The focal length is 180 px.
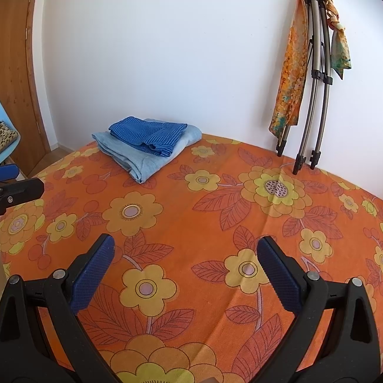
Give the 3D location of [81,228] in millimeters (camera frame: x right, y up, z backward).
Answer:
(-187, -65, -264)

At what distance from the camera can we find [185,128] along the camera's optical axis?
1.627 feet

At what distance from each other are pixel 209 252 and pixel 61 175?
1.408 feet

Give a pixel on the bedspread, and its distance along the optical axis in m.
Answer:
(213, 206), 0.315 m

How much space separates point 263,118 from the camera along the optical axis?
0.456 metres

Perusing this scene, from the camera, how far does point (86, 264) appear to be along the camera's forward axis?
0.074m

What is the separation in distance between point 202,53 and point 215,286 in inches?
22.33

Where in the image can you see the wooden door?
(1, 73)

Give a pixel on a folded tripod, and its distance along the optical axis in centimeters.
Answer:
(313, 97), 29.0 centimeters

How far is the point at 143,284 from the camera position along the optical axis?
20.0cm

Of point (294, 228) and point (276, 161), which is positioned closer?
point (294, 228)

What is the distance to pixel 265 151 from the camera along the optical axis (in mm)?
490

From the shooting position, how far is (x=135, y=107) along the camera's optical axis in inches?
26.16

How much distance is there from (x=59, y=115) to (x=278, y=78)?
1.539m

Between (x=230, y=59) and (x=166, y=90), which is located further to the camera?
(x=166, y=90)

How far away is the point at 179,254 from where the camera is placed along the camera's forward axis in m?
0.238

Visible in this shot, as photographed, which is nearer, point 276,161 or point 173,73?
point 276,161

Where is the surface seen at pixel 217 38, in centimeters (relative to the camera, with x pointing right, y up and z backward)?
(7.8, 43.0, -37.2)

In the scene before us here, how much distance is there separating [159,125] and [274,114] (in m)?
0.311

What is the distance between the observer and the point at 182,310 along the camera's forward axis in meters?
0.177
